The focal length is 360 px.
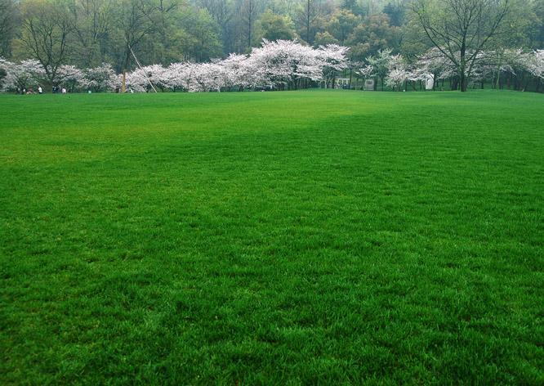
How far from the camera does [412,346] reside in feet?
9.84

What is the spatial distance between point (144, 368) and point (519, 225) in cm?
566

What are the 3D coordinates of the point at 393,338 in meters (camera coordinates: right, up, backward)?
(1.04, -1.26, -3.09)

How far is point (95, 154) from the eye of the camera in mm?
10844

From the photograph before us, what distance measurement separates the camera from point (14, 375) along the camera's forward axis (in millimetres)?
2744

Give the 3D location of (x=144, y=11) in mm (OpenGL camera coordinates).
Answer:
(-23391, 33256, -65625)

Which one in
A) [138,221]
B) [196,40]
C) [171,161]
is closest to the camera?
[138,221]

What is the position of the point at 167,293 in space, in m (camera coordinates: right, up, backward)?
(-1.10, -1.06, -3.79)

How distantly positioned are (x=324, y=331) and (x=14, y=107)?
27.9 metres

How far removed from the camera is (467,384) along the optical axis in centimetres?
264

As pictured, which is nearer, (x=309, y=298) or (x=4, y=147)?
(x=309, y=298)

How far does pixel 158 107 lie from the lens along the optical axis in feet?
82.6

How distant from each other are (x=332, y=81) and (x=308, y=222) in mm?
69337

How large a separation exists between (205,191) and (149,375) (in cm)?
484

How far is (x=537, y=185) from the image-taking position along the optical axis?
25.2 feet

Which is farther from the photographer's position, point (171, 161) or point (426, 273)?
point (171, 161)

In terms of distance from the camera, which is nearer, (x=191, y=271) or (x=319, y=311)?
(x=319, y=311)

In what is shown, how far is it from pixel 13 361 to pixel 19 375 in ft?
0.61

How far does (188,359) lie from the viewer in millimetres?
2908

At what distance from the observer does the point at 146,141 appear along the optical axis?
12781mm

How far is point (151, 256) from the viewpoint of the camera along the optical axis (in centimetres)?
463

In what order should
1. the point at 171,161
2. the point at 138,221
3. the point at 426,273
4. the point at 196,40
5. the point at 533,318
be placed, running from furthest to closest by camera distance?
the point at 196,40, the point at 171,161, the point at 138,221, the point at 426,273, the point at 533,318

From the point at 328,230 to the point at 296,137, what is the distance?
27.5ft
